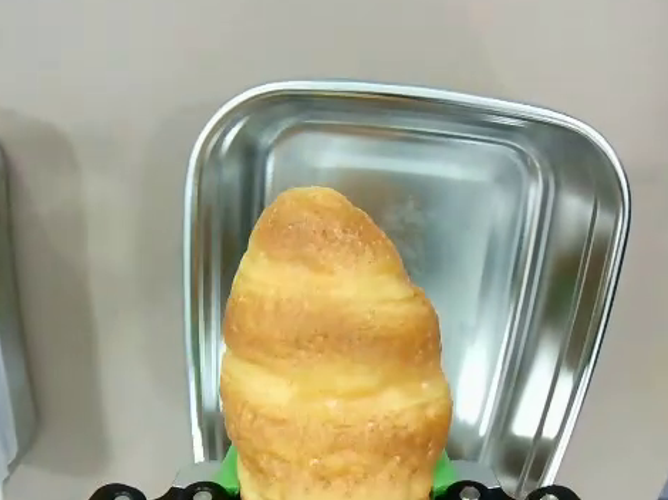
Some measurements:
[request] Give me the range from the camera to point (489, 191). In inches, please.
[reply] 7.2 inches
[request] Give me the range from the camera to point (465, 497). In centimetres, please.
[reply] 9.9 centimetres
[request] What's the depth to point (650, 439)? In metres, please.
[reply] 0.212 metres
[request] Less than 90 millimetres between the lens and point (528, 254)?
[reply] No
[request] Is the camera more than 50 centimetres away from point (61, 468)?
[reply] No
